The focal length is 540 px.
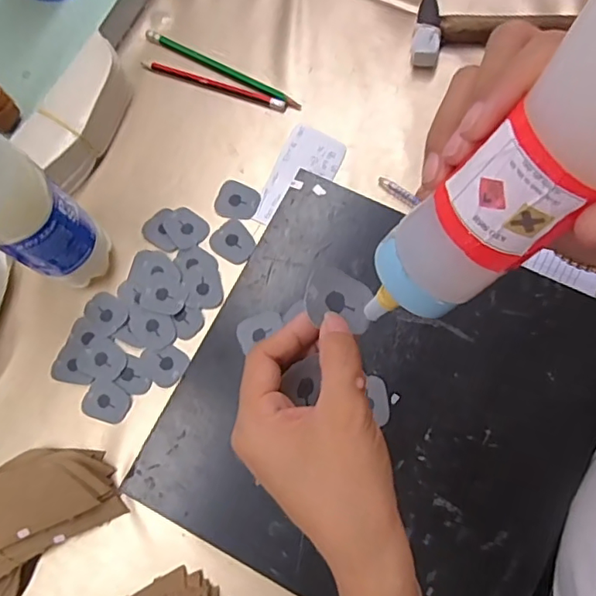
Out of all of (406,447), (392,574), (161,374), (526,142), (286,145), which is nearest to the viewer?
(526,142)

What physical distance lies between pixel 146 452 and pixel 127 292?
142mm

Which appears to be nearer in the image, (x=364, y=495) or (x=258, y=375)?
(x=364, y=495)

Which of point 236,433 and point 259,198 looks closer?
point 236,433

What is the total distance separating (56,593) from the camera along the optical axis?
413 mm

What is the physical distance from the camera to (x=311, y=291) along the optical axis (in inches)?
11.03

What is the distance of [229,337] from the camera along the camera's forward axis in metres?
0.442

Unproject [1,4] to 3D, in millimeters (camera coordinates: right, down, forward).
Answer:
(-282, -277, 546)

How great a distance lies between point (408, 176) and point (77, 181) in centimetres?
29.4

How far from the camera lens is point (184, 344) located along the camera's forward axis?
1.523 ft

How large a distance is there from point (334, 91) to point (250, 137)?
88 millimetres

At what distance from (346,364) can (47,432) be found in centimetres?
31.6

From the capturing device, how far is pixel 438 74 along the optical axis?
1.692 feet

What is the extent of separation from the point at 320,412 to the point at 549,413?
0.795 ft

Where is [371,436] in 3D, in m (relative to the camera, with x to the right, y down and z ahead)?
(0.033, 0.063, 0.239)

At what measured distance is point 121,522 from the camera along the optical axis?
0.424m

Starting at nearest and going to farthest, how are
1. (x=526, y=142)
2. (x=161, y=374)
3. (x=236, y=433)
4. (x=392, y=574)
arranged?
(x=526, y=142) → (x=392, y=574) → (x=236, y=433) → (x=161, y=374)

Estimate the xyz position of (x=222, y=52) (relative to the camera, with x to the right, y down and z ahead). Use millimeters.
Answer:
(-71, -231, 538)

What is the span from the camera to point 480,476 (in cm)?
39.2

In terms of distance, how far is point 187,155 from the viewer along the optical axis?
0.517 meters

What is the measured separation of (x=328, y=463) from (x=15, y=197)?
27.6 centimetres

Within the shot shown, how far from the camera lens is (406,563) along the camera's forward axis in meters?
0.228
